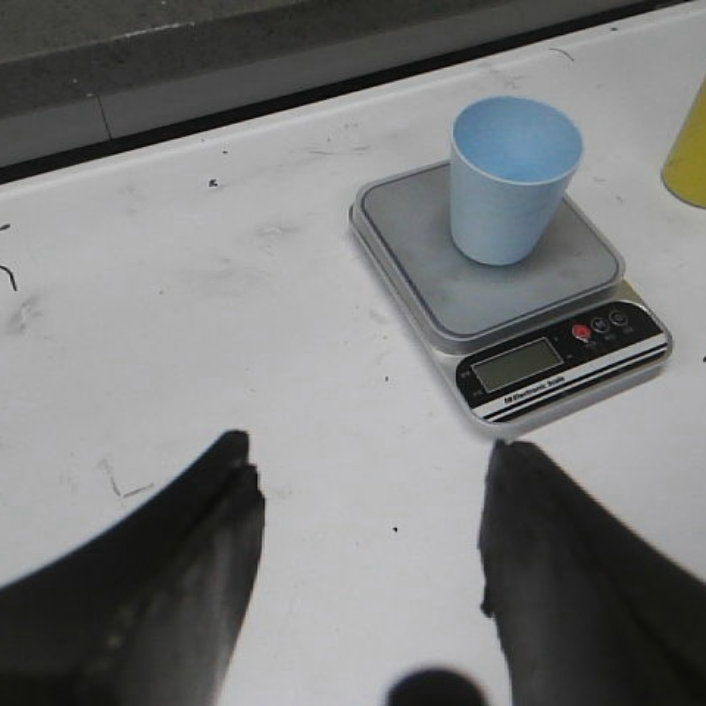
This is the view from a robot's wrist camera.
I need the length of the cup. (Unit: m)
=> 0.099
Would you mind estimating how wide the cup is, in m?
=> 0.065
